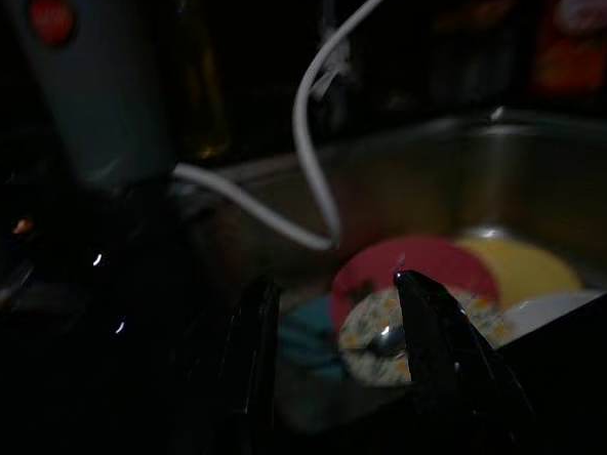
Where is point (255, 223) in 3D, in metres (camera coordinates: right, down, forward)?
(-0.058, -0.004, 0.503)

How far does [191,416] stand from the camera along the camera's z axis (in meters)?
0.07

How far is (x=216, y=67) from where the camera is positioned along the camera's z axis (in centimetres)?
49.4

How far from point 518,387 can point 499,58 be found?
71.3 centimetres

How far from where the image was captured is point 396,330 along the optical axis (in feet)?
1.58

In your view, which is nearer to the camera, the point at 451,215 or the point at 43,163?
the point at 43,163

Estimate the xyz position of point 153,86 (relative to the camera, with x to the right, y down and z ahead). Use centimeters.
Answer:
(-15.6, -14.6, 43.4)

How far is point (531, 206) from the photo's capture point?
0.62 meters

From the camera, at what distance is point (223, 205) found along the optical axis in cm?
48.0

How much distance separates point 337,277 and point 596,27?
0.50m

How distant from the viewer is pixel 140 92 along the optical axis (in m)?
0.42

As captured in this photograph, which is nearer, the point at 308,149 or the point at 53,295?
the point at 53,295

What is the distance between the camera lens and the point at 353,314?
1.705 ft

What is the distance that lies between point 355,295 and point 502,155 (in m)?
0.31

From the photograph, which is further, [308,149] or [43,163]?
[43,163]

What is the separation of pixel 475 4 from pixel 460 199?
11.17 inches

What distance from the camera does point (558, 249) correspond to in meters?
0.60

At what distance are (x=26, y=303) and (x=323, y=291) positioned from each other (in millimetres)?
400

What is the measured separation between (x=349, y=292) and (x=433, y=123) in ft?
0.92

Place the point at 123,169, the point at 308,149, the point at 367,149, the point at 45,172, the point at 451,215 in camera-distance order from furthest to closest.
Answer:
the point at 451,215 > the point at 367,149 > the point at 45,172 > the point at 123,169 > the point at 308,149

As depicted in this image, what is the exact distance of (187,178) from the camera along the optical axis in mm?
484

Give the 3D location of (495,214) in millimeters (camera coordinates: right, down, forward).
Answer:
(304, -20, 658)

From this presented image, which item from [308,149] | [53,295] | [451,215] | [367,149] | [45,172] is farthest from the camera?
[451,215]
